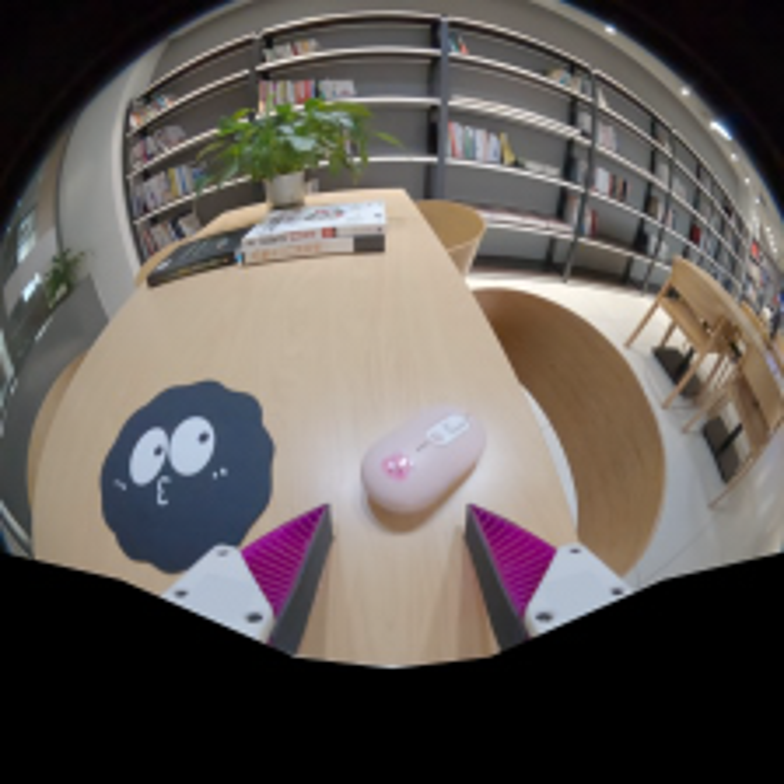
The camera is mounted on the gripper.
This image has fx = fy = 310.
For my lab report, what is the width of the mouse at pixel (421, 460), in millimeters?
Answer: It's about 53 mm across.
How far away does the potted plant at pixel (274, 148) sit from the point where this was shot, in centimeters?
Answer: It's 44.4 cm away.
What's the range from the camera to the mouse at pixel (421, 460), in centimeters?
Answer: That's 19.2 cm.
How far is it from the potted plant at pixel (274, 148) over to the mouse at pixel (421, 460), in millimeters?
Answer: Somewhere around 658 mm.
